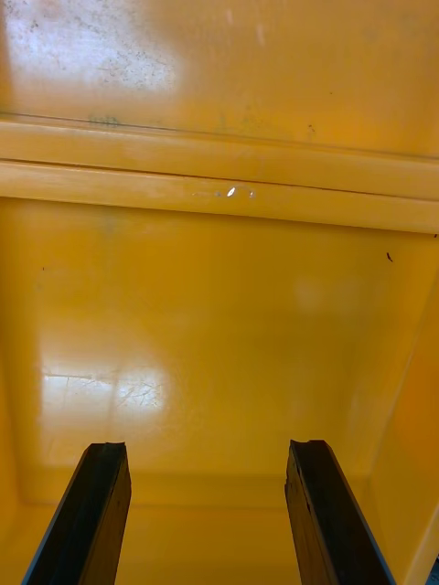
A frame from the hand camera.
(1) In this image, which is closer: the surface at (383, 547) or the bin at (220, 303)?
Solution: The bin at (220, 303), I think.
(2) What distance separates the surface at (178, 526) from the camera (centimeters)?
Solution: 30.7 cm.
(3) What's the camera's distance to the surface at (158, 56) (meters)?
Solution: That's 0.194 m.
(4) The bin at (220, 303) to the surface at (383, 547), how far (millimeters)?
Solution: Around 250 mm, point to point.
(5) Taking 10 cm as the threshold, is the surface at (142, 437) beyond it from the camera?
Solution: yes
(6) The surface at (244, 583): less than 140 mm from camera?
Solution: no
